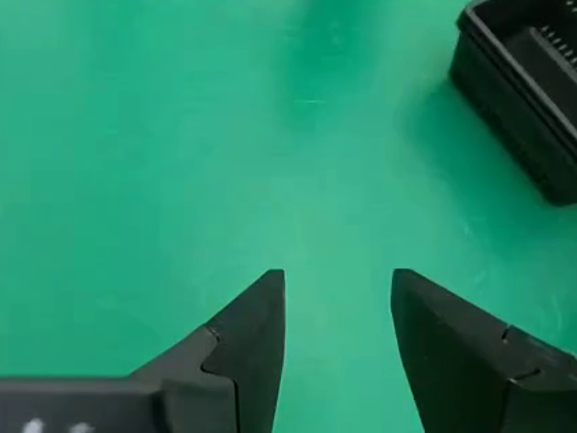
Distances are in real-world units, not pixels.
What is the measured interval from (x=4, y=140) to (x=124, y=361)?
161mm

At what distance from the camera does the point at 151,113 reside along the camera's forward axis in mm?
302

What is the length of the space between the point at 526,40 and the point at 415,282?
338 mm

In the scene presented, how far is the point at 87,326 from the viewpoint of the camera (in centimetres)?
24.8

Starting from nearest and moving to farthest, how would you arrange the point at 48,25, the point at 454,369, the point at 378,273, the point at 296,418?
the point at 454,369
the point at 296,418
the point at 378,273
the point at 48,25

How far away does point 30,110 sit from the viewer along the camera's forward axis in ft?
0.96

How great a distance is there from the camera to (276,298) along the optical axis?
8.8 cm

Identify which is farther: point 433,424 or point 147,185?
point 147,185

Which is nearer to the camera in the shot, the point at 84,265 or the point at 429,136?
the point at 84,265

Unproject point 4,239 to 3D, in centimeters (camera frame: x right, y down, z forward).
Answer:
(-16.6, 1.3, 26.1)

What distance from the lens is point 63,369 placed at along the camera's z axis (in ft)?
0.78

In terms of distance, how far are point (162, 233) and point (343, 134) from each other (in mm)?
140

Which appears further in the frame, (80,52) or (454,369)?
(80,52)

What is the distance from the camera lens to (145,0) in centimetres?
33.6

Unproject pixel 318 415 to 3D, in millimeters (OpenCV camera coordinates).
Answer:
(17, 109, 244)

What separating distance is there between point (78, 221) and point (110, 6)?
172 millimetres

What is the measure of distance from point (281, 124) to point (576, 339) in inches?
9.32

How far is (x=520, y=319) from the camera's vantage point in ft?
0.91

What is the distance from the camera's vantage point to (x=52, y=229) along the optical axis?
266 millimetres

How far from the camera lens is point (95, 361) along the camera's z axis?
24.2cm

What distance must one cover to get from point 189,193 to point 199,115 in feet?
0.19

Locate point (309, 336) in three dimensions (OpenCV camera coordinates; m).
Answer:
(0.012, 0.070, 0.259)

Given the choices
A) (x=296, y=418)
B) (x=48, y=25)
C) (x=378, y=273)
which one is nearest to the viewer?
(x=296, y=418)
